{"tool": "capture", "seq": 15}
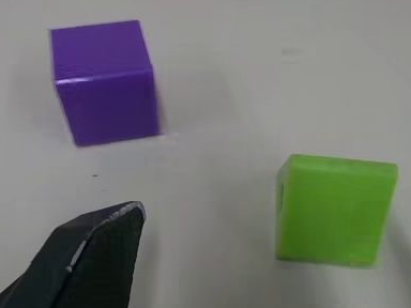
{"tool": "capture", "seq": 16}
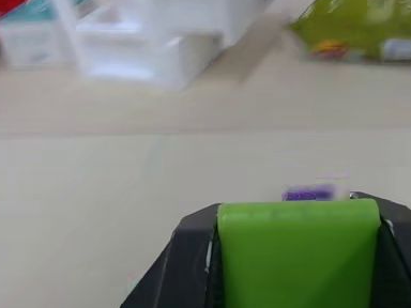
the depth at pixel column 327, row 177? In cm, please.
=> 27.9 cm
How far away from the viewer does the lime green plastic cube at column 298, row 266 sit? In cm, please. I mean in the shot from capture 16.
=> 7.7 cm
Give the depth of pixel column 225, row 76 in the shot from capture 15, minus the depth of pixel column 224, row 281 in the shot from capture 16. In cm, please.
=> 9.6 cm
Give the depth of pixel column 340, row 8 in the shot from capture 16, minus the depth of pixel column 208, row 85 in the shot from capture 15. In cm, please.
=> 22.5 cm
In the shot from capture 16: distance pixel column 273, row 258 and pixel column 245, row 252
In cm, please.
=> 0.5 cm
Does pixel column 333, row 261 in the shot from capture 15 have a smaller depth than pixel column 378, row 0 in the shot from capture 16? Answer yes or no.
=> Yes
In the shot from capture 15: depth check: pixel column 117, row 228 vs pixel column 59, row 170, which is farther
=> Pixel column 59, row 170
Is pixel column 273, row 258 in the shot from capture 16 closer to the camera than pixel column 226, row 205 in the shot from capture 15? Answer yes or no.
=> Yes
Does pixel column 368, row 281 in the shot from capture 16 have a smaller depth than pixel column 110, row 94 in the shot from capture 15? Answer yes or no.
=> Yes
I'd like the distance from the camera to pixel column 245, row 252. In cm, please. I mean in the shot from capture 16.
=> 7.8 cm
